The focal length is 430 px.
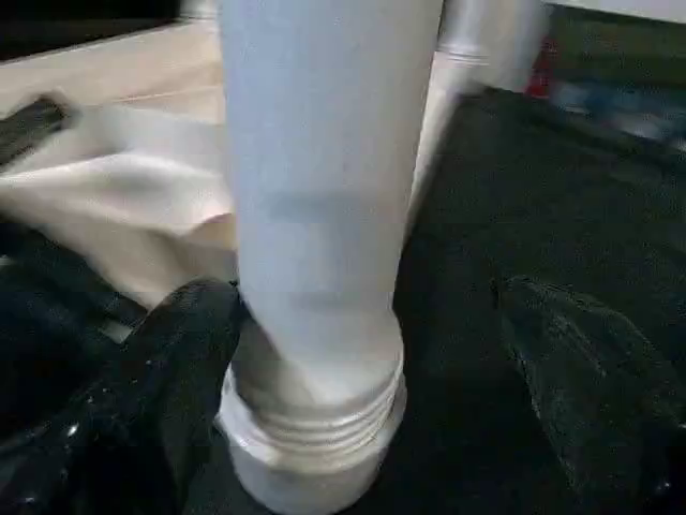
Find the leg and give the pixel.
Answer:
(323, 182)

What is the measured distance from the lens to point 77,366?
0.581ft
